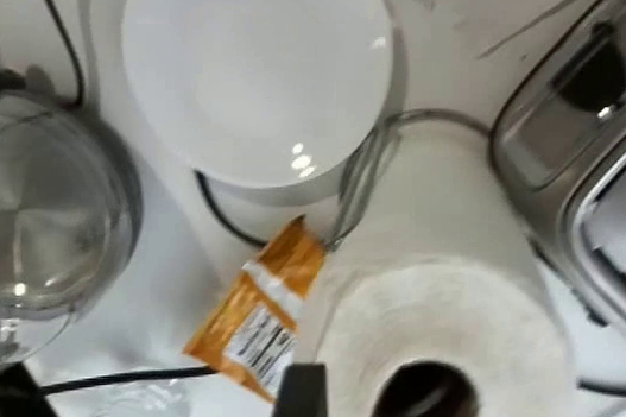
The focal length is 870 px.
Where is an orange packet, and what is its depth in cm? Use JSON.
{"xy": [242, 342], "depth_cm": 63.1}
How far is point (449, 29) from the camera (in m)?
0.557
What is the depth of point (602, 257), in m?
0.426
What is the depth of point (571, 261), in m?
0.431
